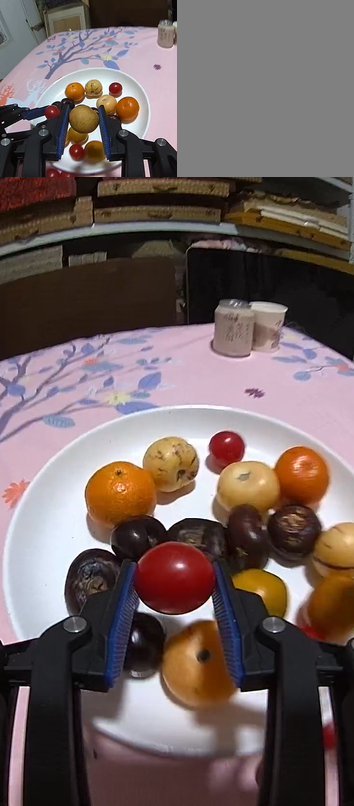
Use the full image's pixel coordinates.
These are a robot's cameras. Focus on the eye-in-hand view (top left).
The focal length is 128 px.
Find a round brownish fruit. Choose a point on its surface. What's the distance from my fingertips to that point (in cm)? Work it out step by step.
Where the fingertips would meet: at (85, 111), depth ≈ 12.9 cm
Round brownish fruit: at (83, 119), depth ≈ 10.7 cm
Forward = object depth - fingertip depth = 10.7 - 12.9 = -2.2 cm
Right of the fingertips ≈ -0.1 cm
Down from the fingertips ≈ 0.1 cm
Straight-line distance = sqrt(forward^2 + right^2 + down^2) = sqrt((-2.2)^2 + (-0.1)^2 + 0.1^2) = 2.2 cm
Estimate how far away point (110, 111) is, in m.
0.243
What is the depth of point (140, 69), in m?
0.351
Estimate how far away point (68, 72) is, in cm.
42.5
